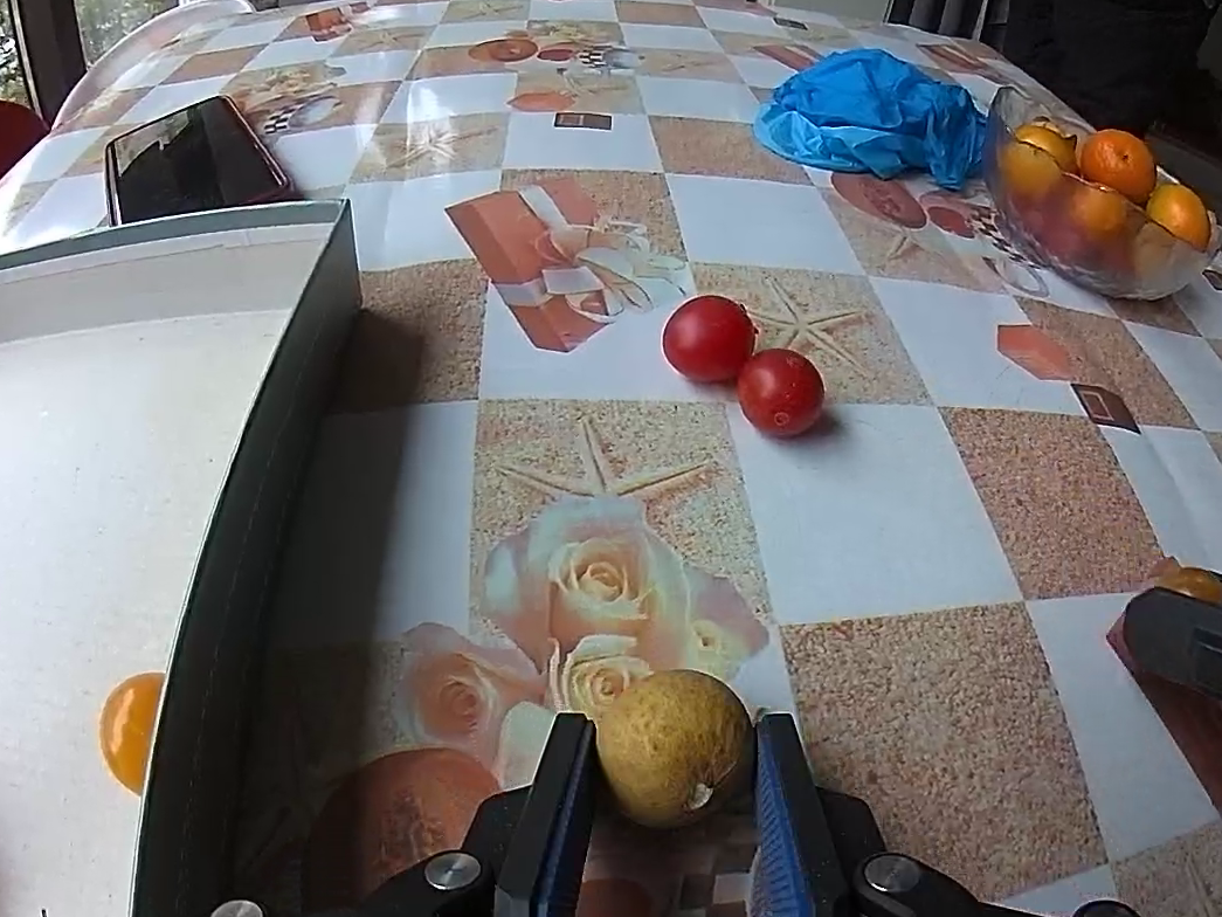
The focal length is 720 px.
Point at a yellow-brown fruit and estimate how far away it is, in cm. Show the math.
Pixel: (674, 746)
Edge pixels: (601, 766), (752, 728)
Size in the image = √((752 − 601)² + (766 − 728)²) = 156 px
Real size ≈ 2.5 cm
Distance = focal length × real size ÷ size in the image = 720 × 2.5 ÷ 156 = 11.5 cm
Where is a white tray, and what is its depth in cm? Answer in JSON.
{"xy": [281, 404], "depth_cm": 13.4}
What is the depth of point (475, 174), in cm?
24.5
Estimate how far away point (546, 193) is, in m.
0.240
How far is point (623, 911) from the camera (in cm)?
11.4
